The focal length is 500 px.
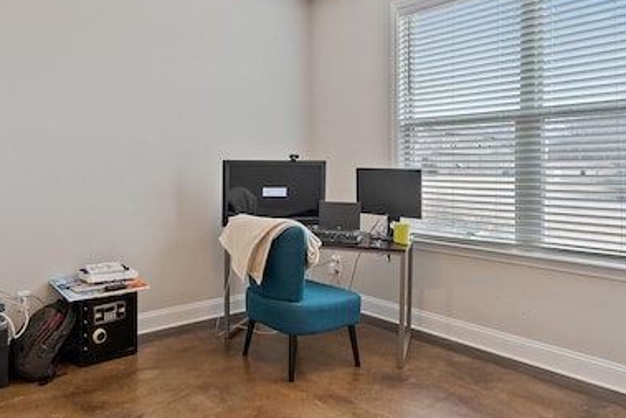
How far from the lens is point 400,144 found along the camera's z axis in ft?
13.5

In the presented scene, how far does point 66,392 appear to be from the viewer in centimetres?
264

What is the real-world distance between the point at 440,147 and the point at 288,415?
7.41 feet

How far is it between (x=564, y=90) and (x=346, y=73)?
173cm

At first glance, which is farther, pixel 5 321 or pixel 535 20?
pixel 535 20

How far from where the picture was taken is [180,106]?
3.71 meters

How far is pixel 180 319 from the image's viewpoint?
151 inches

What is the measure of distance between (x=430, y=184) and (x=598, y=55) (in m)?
1.33

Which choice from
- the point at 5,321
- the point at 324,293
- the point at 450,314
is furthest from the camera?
the point at 450,314

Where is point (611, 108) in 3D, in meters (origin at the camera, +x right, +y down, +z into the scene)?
(1.65, -0.58, 3.09)

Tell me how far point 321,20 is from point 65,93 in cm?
248

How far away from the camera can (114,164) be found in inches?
132

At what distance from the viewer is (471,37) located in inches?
145

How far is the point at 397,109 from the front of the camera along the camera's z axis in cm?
410

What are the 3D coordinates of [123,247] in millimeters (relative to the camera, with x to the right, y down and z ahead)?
(-1376, 276, 3462)

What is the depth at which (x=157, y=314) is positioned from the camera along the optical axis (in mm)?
3691

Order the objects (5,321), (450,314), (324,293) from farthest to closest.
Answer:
(450,314), (324,293), (5,321)

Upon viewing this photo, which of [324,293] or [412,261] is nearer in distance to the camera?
[324,293]

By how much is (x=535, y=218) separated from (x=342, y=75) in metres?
1.94

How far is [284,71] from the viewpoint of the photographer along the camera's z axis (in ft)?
14.7

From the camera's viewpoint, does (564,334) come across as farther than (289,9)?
No

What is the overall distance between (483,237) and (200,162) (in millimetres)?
2120

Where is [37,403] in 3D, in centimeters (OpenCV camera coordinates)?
(-144, 102, 249)
